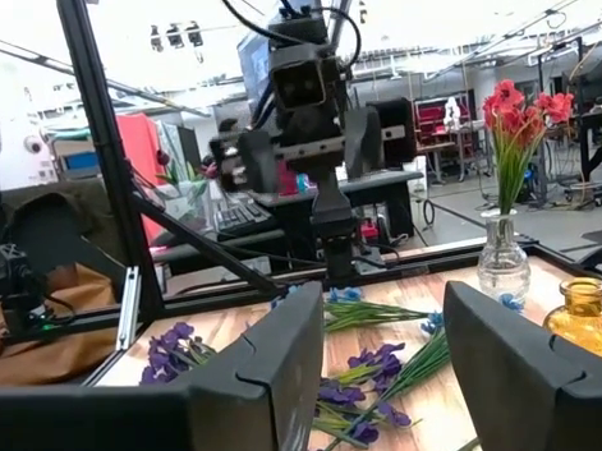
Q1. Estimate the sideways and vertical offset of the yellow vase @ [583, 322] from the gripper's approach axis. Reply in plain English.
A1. It's 17.5 centimeters to the right and 12.5 centimeters down in the gripper's frame.

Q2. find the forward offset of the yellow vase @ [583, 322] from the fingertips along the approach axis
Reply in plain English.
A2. Roughly 18.0 centimeters.

